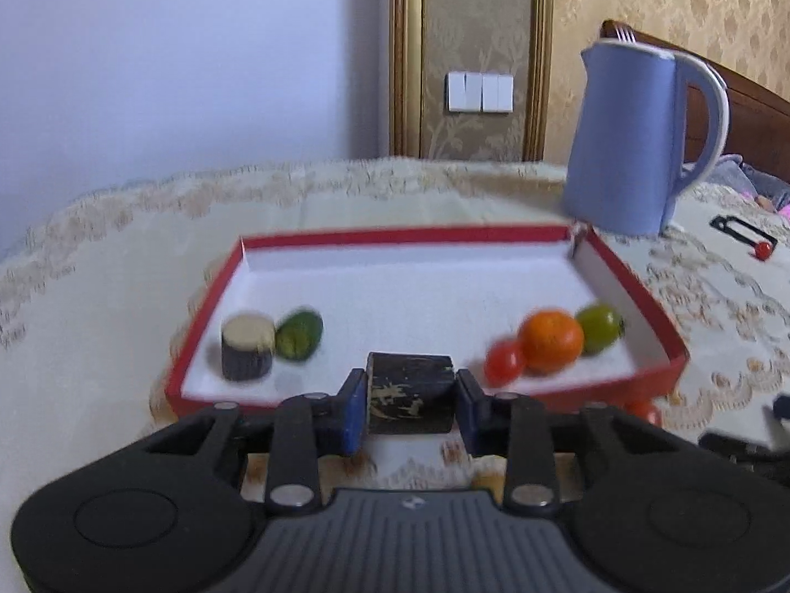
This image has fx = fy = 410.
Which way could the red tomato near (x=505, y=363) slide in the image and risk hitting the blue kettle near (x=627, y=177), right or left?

right

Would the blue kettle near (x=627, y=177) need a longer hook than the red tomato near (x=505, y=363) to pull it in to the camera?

yes

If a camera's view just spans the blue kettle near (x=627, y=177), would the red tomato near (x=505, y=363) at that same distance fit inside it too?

yes

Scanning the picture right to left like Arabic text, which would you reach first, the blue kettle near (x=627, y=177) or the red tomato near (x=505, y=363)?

the blue kettle

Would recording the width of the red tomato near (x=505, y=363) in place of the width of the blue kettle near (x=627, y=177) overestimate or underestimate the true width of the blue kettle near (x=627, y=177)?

underestimate

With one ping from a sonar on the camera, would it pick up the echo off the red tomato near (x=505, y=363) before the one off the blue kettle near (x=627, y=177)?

yes

